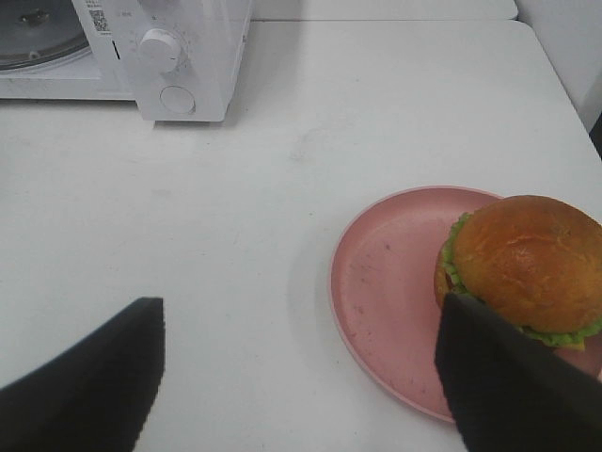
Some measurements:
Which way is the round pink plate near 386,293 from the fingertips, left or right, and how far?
My estimate is 0.075 m to the right.
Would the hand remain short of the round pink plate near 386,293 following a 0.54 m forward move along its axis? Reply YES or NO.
NO
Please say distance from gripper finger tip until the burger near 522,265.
About 0.227 m straight-line.
